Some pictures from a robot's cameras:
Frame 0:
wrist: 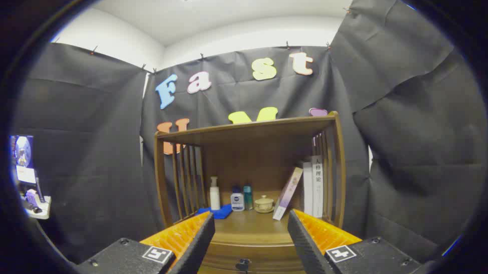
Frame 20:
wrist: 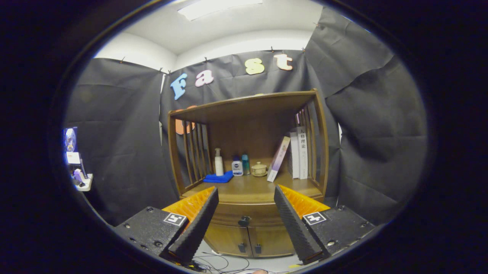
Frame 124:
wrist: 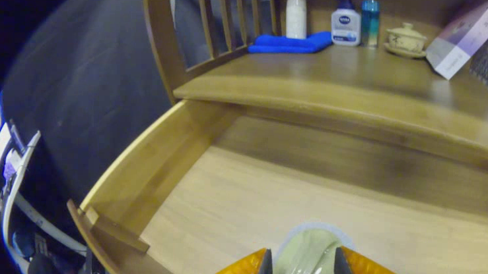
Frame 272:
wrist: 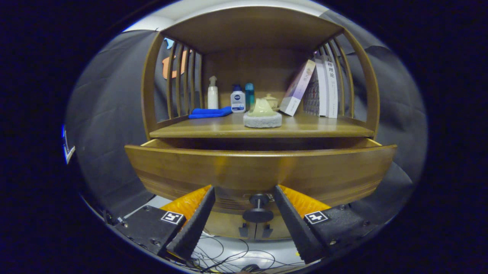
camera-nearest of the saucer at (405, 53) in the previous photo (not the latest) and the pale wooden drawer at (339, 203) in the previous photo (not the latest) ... the pale wooden drawer
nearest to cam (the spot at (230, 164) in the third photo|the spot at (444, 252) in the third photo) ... the spot at (444, 252) in the third photo
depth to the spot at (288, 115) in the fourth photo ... 35.7 centimeters
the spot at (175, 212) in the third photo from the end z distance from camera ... 7.2 centimeters
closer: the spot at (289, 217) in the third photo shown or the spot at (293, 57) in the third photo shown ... the spot at (289, 217) in the third photo shown
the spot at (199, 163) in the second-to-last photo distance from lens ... 32.7 centimeters
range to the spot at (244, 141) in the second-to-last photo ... 34.3 centimeters
